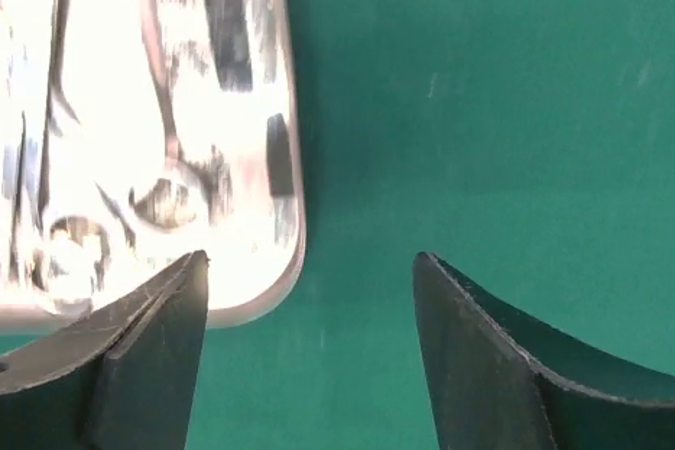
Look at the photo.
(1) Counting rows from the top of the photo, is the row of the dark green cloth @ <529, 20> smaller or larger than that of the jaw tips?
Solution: Smaller
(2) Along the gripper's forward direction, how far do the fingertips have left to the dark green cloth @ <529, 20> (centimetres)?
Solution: Around 5 cm
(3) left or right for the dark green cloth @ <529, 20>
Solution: Right
